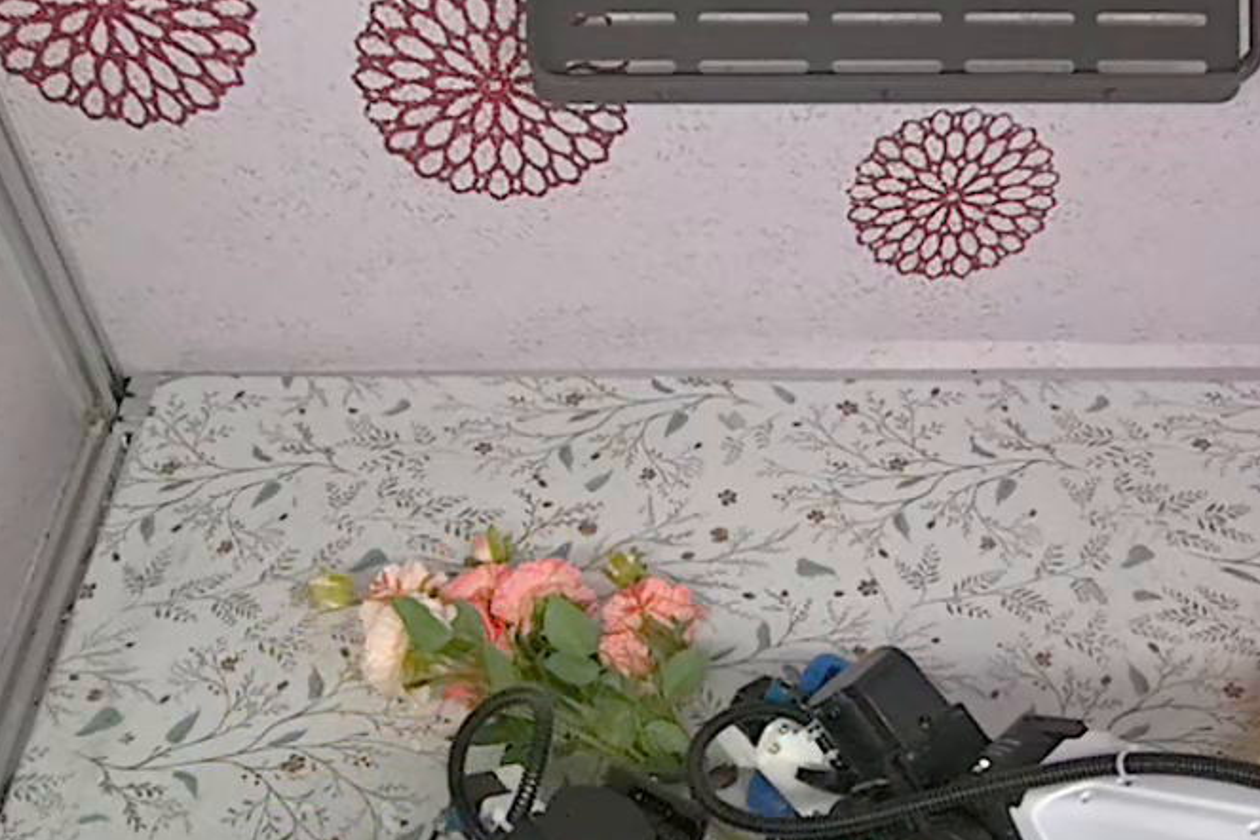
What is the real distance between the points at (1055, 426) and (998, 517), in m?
0.118
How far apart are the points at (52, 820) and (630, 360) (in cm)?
59.4
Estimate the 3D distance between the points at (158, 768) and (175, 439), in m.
0.322
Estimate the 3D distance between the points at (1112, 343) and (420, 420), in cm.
61.4
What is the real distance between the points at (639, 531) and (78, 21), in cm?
55.3
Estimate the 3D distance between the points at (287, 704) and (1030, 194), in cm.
70.6
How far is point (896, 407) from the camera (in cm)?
122.4
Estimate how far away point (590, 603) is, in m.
1.043
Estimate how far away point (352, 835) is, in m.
0.965
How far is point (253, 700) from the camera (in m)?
1.033
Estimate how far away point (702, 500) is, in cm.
116.0
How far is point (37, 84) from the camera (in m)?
1.052
